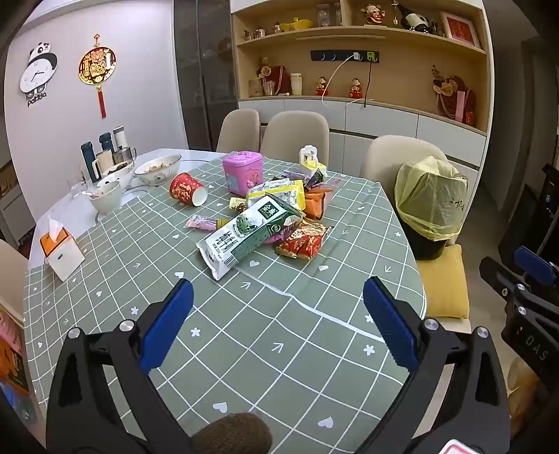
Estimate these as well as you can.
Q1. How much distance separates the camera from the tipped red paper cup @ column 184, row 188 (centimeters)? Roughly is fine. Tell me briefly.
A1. Maybe 47cm.

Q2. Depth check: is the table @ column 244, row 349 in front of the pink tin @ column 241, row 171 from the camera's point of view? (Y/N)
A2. Y

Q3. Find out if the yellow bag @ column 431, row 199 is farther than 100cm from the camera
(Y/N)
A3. N

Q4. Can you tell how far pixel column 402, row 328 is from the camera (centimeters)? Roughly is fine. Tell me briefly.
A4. Maybe 7cm.

